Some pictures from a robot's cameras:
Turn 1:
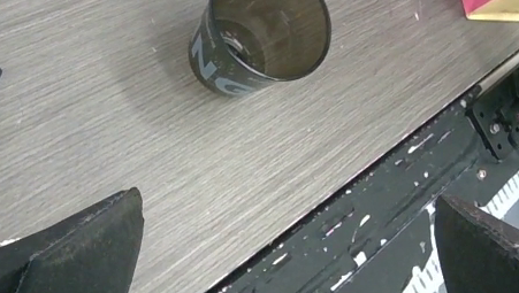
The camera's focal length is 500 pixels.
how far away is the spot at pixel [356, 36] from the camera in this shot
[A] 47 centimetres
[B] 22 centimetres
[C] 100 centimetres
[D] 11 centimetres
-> [A] 47 centimetres
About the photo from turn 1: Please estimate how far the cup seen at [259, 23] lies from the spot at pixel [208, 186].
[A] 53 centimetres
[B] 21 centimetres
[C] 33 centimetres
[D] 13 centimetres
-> [D] 13 centimetres
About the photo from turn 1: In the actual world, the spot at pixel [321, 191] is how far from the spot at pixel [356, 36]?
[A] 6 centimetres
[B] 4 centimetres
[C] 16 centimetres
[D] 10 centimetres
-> [C] 16 centimetres
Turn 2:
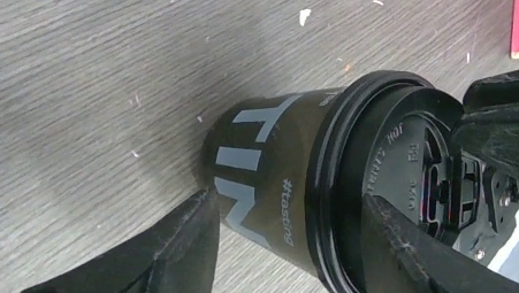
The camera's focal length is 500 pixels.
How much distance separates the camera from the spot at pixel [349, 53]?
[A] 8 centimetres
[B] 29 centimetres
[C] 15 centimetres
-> [B] 29 centimetres
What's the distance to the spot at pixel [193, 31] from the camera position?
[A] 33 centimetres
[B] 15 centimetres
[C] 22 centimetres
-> [C] 22 centimetres
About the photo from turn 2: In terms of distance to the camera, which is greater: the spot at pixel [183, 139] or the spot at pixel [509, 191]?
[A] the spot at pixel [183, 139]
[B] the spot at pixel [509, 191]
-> [B] the spot at pixel [509, 191]
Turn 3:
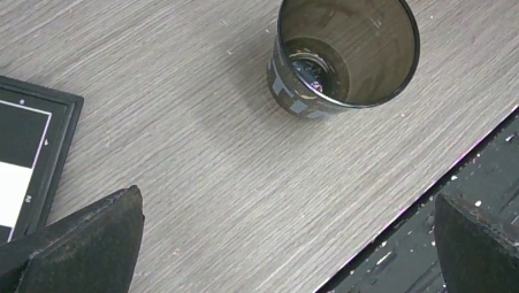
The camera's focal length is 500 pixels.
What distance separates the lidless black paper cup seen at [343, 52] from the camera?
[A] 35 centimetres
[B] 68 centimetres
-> [A] 35 centimetres
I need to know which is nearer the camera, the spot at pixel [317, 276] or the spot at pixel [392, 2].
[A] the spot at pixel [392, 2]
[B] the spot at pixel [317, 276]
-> [A] the spot at pixel [392, 2]
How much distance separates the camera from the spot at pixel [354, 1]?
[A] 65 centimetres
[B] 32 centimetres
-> [B] 32 centimetres
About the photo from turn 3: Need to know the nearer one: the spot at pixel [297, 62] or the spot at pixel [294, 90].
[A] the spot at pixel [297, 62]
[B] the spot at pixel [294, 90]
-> [B] the spot at pixel [294, 90]
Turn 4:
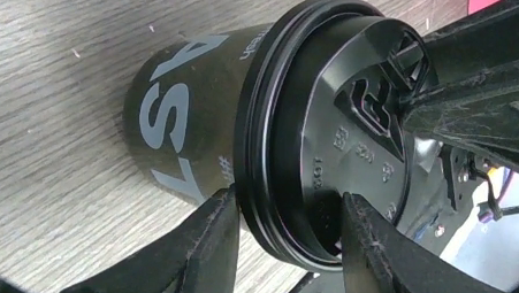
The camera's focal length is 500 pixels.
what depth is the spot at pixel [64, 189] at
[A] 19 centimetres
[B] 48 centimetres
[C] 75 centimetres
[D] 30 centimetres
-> [A] 19 centimetres
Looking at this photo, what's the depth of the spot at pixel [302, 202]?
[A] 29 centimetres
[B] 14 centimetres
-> [B] 14 centimetres
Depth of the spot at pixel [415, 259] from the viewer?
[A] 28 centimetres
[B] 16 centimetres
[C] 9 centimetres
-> [C] 9 centimetres
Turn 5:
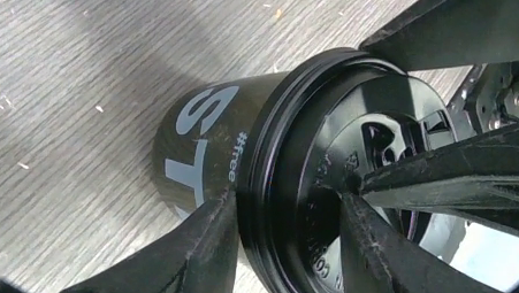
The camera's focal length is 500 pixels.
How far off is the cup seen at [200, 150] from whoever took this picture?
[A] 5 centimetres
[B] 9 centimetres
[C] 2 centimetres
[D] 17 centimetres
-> [D] 17 centimetres
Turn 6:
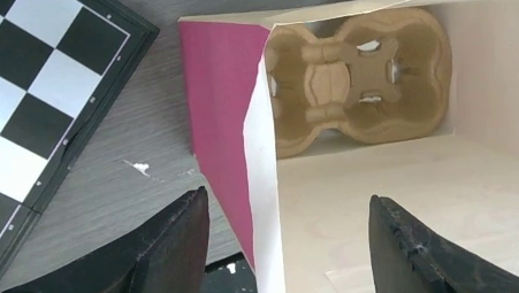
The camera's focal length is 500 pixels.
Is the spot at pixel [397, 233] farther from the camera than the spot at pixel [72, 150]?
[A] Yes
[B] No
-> [B] No
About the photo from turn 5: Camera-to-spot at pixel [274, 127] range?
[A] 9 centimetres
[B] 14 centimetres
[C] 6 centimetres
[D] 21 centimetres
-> [B] 14 centimetres
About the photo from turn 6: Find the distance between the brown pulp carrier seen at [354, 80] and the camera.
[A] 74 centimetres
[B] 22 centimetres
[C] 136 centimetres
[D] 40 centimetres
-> [D] 40 centimetres
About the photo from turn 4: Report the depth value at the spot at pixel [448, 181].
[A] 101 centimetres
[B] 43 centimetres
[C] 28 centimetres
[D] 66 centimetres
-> [B] 43 centimetres
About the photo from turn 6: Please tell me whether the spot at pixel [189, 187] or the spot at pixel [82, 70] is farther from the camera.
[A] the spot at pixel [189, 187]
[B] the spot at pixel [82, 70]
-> [A] the spot at pixel [189, 187]
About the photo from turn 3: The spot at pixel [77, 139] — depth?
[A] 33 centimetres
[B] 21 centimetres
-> [A] 33 centimetres
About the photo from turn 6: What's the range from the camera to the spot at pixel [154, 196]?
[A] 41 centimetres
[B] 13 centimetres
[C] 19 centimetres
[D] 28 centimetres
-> [A] 41 centimetres
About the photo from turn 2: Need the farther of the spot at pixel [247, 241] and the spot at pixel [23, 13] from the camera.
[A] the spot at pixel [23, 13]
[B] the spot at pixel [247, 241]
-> [B] the spot at pixel [247, 241]
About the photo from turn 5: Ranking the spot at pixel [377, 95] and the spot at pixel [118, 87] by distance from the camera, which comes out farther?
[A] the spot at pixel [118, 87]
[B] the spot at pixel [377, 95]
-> [A] the spot at pixel [118, 87]
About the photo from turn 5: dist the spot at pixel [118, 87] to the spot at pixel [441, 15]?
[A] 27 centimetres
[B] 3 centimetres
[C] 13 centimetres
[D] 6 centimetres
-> [C] 13 centimetres
